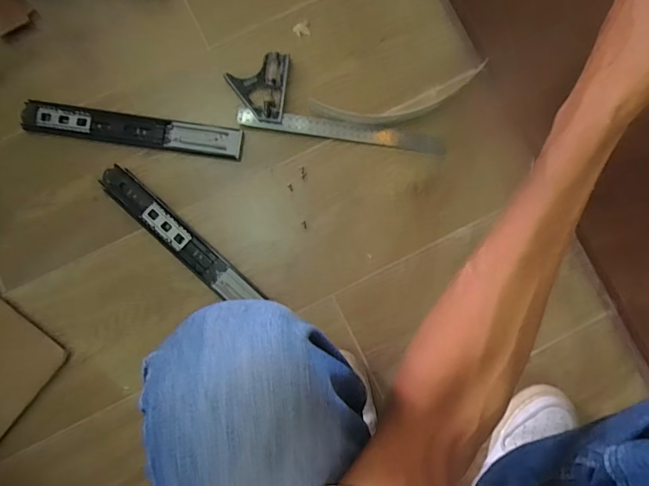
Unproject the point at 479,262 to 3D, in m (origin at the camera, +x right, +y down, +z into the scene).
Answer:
(0.100, 0.012, 0.267)

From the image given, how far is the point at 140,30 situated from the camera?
2.090 ft

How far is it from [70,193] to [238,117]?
268 millimetres

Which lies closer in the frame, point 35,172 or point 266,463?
point 266,463

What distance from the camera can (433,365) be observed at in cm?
26.8

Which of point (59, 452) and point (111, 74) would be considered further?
point (111, 74)

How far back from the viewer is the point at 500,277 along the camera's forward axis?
0.258 meters

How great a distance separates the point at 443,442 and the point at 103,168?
575mm

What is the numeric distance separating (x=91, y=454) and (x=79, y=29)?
2.059ft

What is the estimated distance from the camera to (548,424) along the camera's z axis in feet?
1.742

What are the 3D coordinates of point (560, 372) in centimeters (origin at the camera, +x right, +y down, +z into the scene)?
(33.0, 18.1, 57.7)

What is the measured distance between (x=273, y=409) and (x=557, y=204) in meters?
0.197

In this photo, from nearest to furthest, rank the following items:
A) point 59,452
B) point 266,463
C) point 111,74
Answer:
point 266,463 < point 59,452 < point 111,74

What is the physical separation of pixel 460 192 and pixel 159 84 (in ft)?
1.553

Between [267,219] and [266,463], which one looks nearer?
[266,463]

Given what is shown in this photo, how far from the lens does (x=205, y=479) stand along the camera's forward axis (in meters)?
0.188

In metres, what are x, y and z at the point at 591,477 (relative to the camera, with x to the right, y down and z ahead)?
(0.176, 0.154, 0.272)

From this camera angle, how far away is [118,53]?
63.3cm

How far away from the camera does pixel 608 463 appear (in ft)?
0.816

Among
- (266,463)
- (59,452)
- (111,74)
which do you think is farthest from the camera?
(111,74)

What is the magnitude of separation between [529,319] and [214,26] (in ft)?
1.991

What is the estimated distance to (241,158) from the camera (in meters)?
0.598

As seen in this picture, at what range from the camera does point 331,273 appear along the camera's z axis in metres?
0.586
